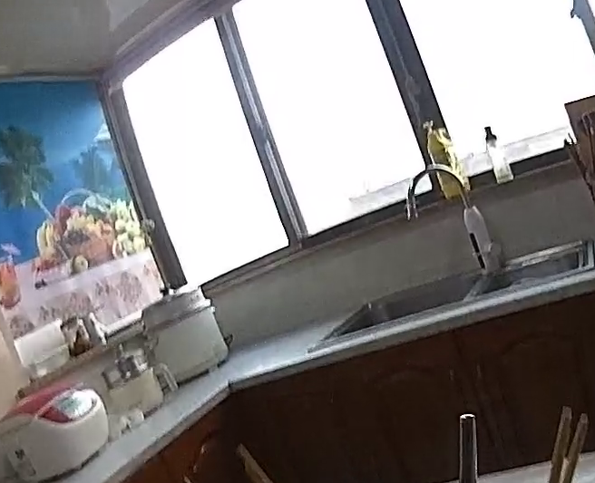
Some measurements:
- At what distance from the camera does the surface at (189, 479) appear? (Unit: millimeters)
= 1370
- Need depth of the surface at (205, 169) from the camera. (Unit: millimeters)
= 2484
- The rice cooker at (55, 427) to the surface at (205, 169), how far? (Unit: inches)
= 55.4
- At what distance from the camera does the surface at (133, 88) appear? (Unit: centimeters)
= 261.2
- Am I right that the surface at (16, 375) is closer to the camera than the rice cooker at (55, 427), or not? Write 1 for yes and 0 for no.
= 0
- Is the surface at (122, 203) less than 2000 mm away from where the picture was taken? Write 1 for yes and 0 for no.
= 0
